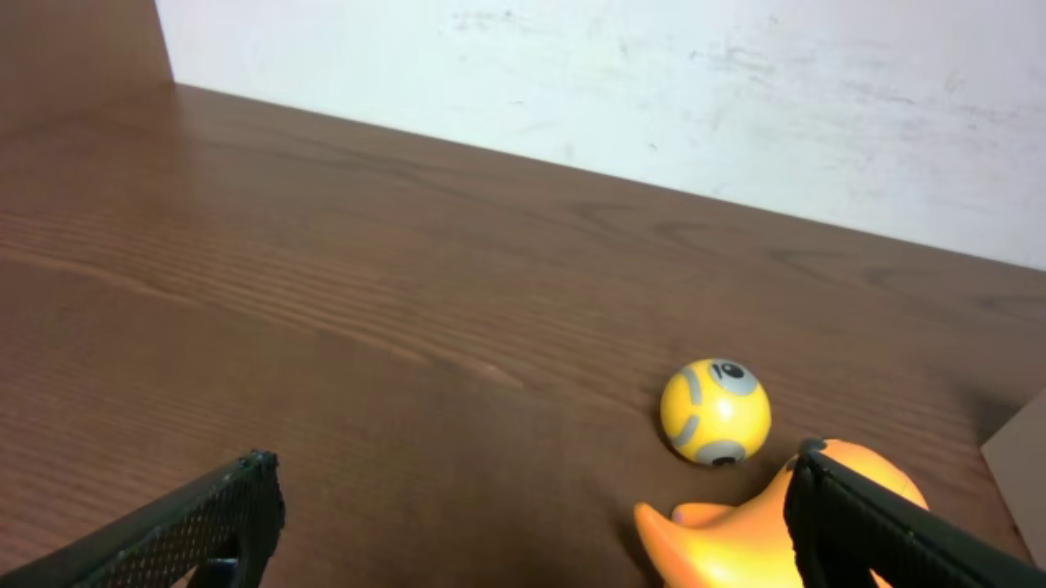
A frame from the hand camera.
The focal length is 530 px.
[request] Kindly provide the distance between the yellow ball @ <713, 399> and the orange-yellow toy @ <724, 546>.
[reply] 3.3 inches.
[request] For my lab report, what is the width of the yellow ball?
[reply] 2.2 inches.
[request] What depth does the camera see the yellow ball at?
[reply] 10.8 inches.
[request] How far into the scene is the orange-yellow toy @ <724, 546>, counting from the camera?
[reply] 8.0 inches.
